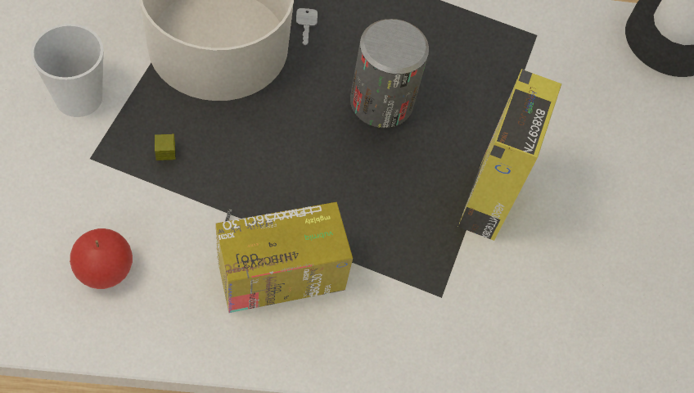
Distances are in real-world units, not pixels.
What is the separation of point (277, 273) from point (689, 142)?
0.537 m

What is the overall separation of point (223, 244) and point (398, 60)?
271 millimetres

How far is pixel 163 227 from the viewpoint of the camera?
3.229 feet

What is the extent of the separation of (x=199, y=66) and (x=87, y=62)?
0.129 m

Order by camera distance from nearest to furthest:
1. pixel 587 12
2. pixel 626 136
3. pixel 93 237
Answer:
pixel 93 237 < pixel 626 136 < pixel 587 12

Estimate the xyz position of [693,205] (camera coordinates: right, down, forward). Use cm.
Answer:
(39.4, 1.1, 106.6)

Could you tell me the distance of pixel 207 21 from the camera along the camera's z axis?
44.08 inches

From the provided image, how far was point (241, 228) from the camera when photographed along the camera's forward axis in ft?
2.974

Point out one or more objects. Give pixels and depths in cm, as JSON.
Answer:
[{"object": "box", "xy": [282, 256], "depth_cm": 89.6}, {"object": "can", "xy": [388, 72], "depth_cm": 98.1}]

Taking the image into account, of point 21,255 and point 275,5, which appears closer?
point 21,255

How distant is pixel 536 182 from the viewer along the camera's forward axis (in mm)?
1060

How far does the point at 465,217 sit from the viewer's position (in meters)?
0.998

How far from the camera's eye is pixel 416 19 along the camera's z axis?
1160 millimetres

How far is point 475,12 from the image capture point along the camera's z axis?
3.857 ft

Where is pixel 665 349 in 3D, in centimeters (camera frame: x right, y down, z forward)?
(33.1, 15.8, 97.4)

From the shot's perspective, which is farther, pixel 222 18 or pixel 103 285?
pixel 222 18

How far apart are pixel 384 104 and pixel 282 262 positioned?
23.6 centimetres

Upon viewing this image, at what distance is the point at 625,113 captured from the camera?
112.2 centimetres
